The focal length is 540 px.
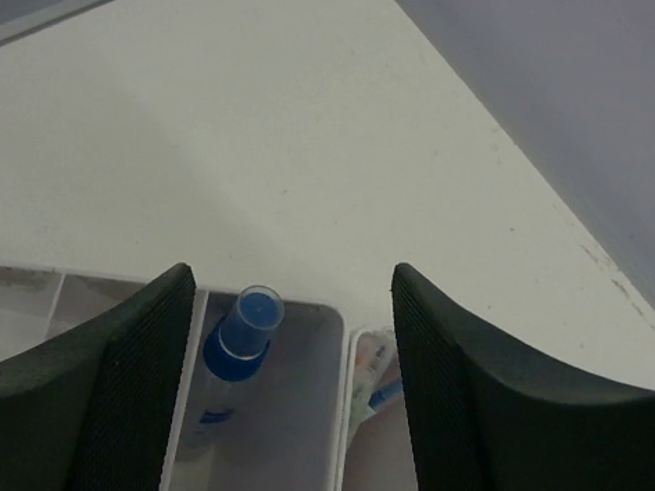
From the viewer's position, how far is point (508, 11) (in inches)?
17.56

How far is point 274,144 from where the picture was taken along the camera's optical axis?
0.37 metres

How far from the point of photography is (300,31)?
411 millimetres

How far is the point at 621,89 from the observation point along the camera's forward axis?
1.406 ft

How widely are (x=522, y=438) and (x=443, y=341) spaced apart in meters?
0.03

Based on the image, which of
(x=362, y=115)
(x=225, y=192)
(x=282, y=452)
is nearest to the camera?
(x=282, y=452)

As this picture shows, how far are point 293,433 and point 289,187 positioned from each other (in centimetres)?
19.7

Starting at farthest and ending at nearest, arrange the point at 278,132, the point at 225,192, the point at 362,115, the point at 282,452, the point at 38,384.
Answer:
the point at 362,115
the point at 278,132
the point at 225,192
the point at 282,452
the point at 38,384

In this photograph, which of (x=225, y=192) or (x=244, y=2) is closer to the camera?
(x=225, y=192)

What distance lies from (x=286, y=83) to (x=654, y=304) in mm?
387

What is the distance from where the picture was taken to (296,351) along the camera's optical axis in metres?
0.21

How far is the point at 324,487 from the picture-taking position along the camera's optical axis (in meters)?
0.17

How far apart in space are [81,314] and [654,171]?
45.3 cm

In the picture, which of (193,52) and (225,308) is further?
(193,52)

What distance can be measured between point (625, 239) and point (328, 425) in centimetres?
43.0

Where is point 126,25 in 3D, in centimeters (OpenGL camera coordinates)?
(-13.3, 14.6, -34.6)

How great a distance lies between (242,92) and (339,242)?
0.12 meters

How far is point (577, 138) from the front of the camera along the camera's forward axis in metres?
0.48

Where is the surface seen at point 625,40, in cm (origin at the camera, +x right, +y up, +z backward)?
(22.7, 15.6, -40.4)

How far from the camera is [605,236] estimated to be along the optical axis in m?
0.50

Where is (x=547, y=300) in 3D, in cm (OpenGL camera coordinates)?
(17.5, -4.3, -43.6)

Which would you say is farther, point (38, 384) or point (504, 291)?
point (504, 291)

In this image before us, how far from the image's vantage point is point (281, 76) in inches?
15.31
